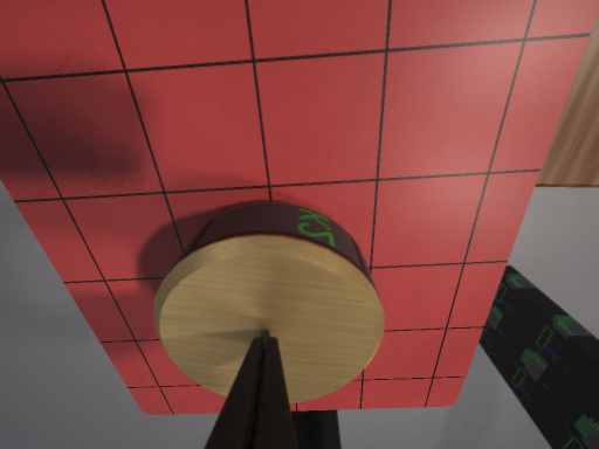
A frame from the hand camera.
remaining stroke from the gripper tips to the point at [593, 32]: 3.4 cm
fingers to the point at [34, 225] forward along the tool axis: 4.0 cm
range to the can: 8.4 cm
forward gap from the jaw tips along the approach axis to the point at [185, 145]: 3.7 cm
